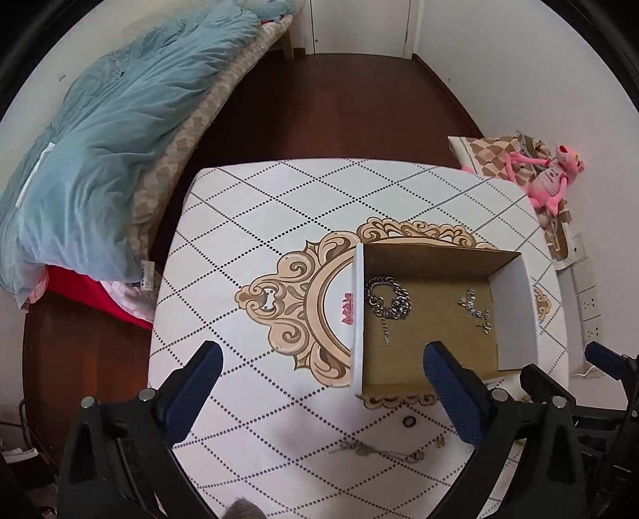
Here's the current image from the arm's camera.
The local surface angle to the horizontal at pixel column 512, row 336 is 90°.
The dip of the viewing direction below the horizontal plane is 65°.
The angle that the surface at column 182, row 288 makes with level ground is 0°.
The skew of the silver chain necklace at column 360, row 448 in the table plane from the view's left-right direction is 14°.
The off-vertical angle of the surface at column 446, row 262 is 3°.
